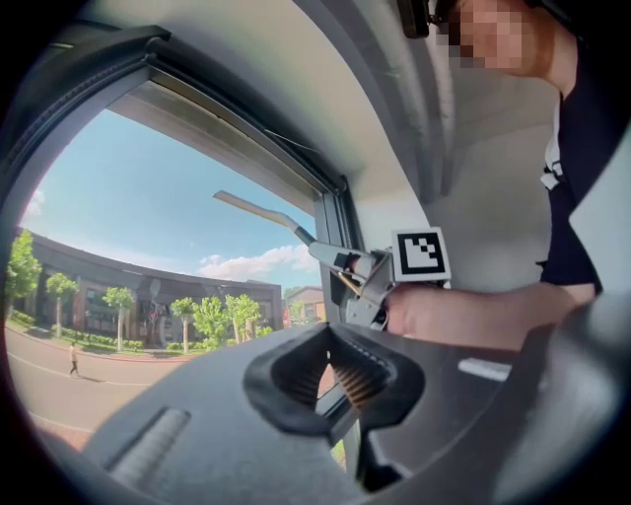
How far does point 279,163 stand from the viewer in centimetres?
49.0

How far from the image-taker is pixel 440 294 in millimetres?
145

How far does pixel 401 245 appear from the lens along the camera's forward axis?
16.4 cm

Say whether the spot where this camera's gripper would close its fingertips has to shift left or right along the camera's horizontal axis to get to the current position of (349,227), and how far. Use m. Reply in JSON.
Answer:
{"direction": "right", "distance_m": 0.096}

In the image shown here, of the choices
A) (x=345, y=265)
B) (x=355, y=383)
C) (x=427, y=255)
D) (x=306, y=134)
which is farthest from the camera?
(x=306, y=134)

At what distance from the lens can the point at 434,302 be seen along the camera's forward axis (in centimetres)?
14.4

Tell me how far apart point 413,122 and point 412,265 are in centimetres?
89.9

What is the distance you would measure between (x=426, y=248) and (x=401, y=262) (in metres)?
0.036

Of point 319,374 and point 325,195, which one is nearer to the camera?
point 319,374

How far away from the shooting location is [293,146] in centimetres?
39.9

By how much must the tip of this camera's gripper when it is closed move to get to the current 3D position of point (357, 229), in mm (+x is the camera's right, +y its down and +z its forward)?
(132, -140, 484)

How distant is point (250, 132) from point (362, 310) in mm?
510

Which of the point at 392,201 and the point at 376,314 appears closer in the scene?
the point at 376,314

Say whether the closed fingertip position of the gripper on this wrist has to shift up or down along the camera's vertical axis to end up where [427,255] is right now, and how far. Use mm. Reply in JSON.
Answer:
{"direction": "up", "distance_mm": 47}

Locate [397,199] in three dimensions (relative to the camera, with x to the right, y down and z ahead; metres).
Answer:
(0.287, -0.196, 0.522)

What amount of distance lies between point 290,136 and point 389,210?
16.94 inches

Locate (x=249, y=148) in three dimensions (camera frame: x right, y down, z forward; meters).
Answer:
(-0.239, -0.336, 0.406)

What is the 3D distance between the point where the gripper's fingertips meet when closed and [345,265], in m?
0.099

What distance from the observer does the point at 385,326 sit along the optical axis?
0.566 feet

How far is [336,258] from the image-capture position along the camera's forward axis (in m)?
0.209

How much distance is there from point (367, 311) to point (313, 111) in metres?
0.586

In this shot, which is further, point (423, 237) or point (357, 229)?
point (357, 229)

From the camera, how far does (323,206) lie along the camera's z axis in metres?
0.656

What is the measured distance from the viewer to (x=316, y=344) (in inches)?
3.40

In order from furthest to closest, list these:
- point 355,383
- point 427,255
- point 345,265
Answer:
point 345,265 → point 427,255 → point 355,383

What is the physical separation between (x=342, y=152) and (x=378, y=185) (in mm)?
206

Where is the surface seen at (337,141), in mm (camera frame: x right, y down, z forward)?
(58, -429, 509)
